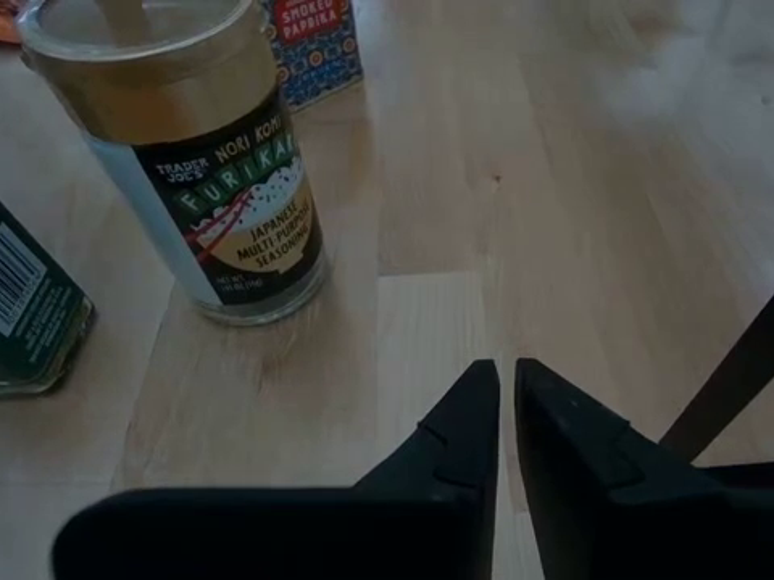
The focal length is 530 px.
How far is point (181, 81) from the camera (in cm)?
13.5
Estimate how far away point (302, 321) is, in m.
0.214
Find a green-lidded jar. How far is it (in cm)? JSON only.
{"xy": [16, 313], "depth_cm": 17.2}
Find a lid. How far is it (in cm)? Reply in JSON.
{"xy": [94, 31], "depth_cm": 14.0}
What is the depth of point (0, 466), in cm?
17.6
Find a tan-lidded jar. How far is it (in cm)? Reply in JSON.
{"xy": [155, 66], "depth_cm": 13.0}
